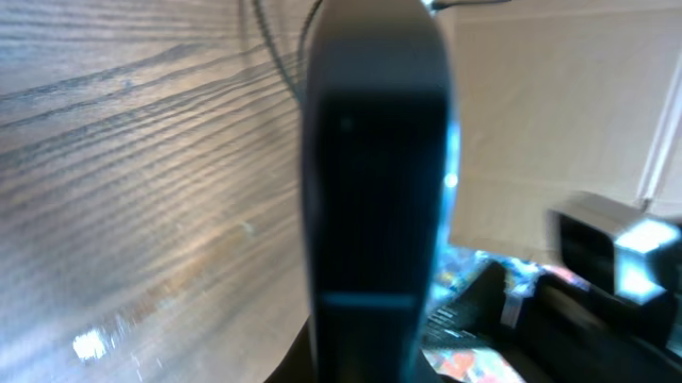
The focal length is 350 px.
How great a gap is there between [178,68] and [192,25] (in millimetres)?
28

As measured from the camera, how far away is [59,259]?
0.161 meters

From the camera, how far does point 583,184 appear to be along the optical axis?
2.671ft

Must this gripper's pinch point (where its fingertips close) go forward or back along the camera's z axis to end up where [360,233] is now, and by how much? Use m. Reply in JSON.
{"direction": "back", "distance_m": 0.049}

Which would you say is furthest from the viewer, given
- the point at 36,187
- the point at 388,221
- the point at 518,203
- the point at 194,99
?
the point at 518,203

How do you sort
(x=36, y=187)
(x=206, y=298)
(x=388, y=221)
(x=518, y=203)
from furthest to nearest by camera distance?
(x=518, y=203)
(x=206, y=298)
(x=36, y=187)
(x=388, y=221)

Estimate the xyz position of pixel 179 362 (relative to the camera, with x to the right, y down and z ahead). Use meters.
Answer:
(-0.110, 0.115, 0.233)

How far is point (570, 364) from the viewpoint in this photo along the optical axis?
202 millimetres

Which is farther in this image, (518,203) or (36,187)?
(518,203)

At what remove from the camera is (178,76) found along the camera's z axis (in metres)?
0.202

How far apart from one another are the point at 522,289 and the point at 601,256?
70mm

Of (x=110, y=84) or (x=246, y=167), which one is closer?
(x=110, y=84)

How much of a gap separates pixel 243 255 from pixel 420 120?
25.6cm

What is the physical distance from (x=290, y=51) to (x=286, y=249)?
0.574 ft

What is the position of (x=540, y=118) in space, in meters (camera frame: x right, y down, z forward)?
(0.465, -0.172, 0.805)

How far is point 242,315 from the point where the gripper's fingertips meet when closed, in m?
0.216

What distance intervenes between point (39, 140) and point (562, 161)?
3.070 ft

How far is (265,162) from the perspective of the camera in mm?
282

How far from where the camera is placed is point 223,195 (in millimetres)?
246

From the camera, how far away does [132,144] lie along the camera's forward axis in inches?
7.25

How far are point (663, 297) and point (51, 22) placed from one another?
301 mm

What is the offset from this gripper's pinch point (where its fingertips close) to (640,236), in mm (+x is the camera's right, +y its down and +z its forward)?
(135, -14, 58)

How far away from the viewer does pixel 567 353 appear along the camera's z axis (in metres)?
0.206

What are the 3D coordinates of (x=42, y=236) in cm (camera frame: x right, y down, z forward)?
(-13.5, 2.0, 15.4)

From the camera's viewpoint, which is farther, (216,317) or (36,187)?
(216,317)

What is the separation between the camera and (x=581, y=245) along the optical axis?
18.0cm

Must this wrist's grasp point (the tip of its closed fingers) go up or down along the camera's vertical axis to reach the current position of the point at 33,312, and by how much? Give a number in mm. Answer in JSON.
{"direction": "down", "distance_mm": 21}
